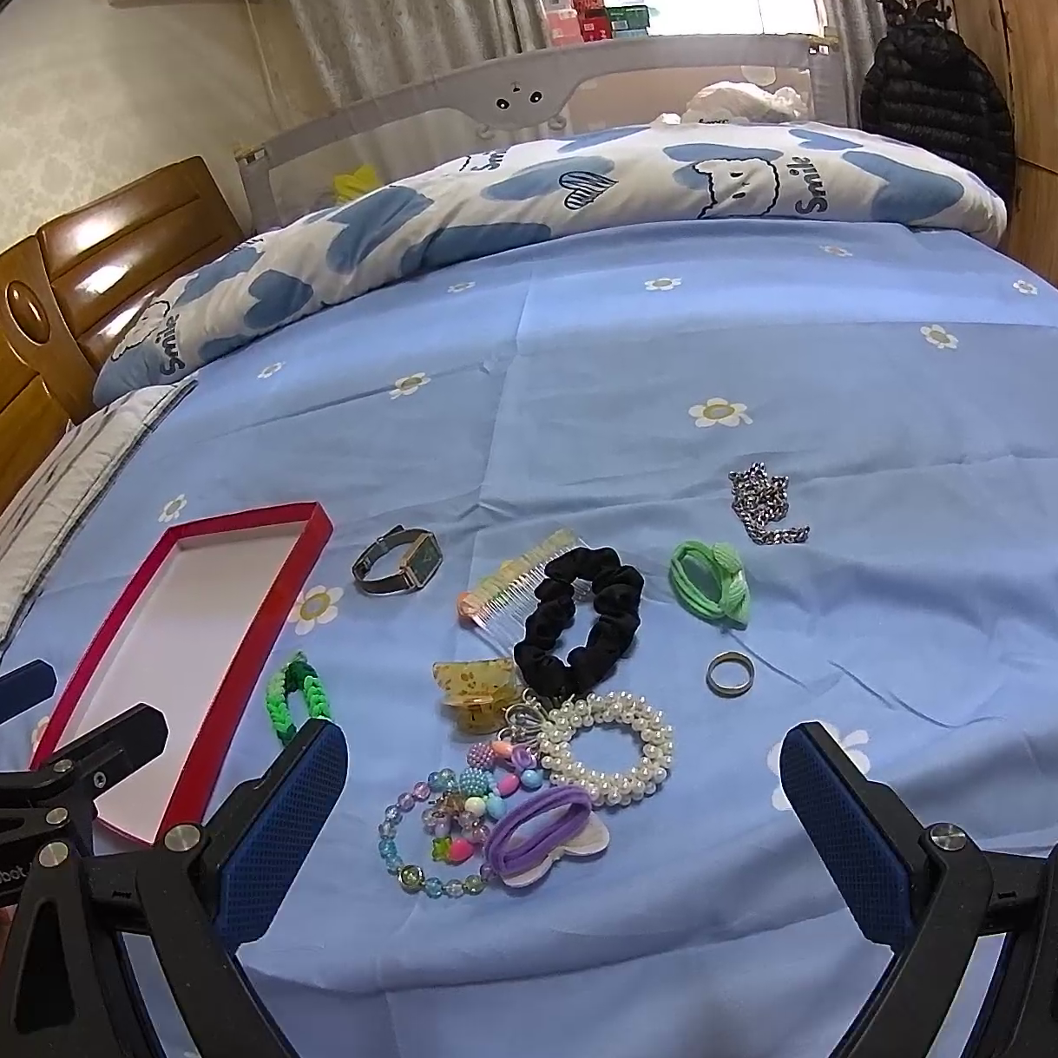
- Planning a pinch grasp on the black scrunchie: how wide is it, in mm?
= 53
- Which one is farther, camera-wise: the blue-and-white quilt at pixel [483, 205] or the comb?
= blue-and-white quilt
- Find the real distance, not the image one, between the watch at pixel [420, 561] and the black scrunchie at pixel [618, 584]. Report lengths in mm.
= 136
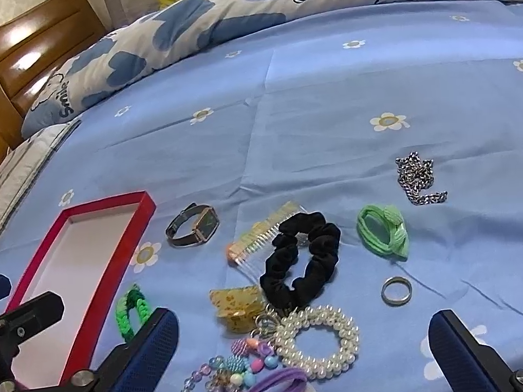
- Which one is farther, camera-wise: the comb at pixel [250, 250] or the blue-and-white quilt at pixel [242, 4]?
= blue-and-white quilt
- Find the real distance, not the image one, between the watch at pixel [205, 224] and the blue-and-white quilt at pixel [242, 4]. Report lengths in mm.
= 748
